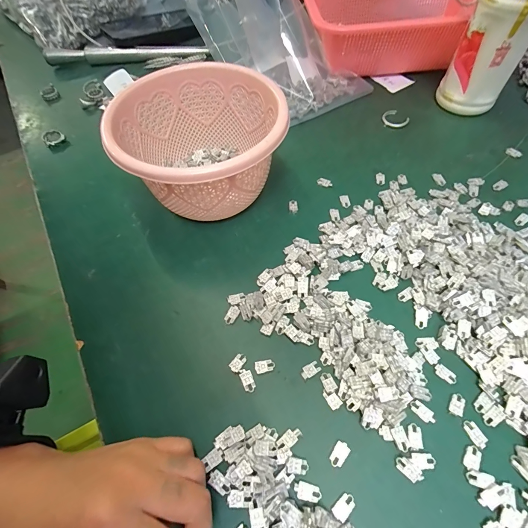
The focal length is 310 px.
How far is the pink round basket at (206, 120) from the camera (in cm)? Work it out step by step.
Endpoints: (99, 129), (288, 129)
Physical span ≈ 17.6 cm
Apparent span = 288 - 99 = 189 px
Depth = focal length × physical span / apparent span = 310 × 17.6 / 189 = 28.9 cm
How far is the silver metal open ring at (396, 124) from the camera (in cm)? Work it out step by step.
Endpoints: (381, 119), (409, 119)
Physical span ≈ 3.5 cm
Apparent span = 409 - 381 = 28 px
Depth = focal length × physical span / apparent span = 310 × 3.5 / 28 = 38.8 cm
